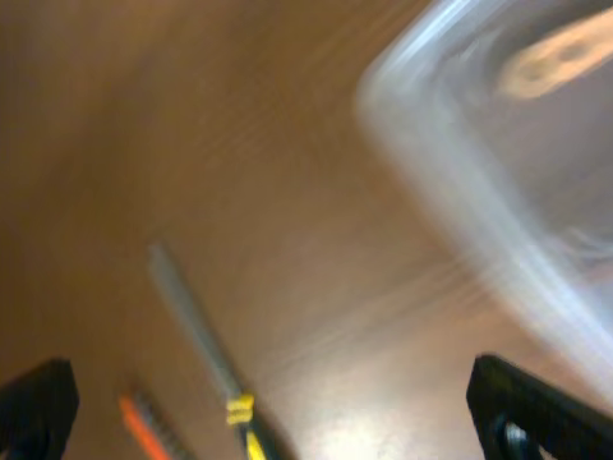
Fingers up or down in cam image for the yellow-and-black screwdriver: down
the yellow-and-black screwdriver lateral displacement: 18 millimetres left
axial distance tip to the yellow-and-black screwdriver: 182 millimetres
